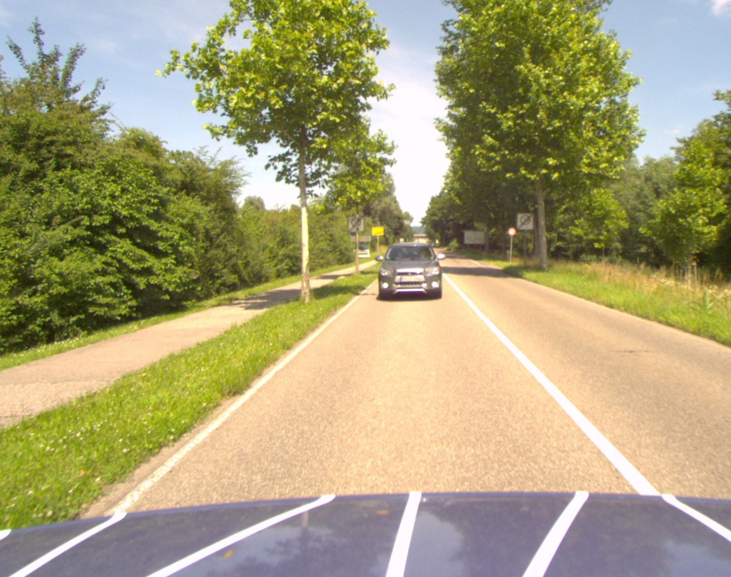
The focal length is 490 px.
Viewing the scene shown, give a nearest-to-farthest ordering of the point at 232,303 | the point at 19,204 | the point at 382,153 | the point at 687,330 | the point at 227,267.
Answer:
the point at 687,330 < the point at 19,204 < the point at 232,303 < the point at 227,267 < the point at 382,153

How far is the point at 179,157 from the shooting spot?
18793 millimetres

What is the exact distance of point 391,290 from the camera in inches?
518

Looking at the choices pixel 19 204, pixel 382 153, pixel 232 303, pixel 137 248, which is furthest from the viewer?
pixel 382 153

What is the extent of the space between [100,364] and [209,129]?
683cm

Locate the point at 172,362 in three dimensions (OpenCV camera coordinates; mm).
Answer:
(-2947, 1113, 8182)

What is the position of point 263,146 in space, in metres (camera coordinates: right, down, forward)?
(-2.48, -3.58, 12.37)

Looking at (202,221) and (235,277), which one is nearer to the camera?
(202,221)

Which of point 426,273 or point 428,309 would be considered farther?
point 426,273

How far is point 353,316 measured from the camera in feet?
38.5

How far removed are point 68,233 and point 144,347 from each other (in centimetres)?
379

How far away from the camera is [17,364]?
9214mm

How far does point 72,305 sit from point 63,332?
0.58m

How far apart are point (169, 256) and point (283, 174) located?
142 inches

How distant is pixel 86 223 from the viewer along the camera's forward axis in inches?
468

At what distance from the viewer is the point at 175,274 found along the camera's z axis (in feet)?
44.8

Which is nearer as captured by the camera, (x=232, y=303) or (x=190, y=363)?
(x=190, y=363)

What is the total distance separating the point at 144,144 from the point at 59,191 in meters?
4.70

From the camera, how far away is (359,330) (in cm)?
999

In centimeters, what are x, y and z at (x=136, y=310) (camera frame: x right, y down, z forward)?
(-550, 49, 1283)

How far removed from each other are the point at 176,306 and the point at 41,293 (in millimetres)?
3694

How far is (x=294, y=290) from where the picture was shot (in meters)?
20.5

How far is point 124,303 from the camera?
40.2 ft
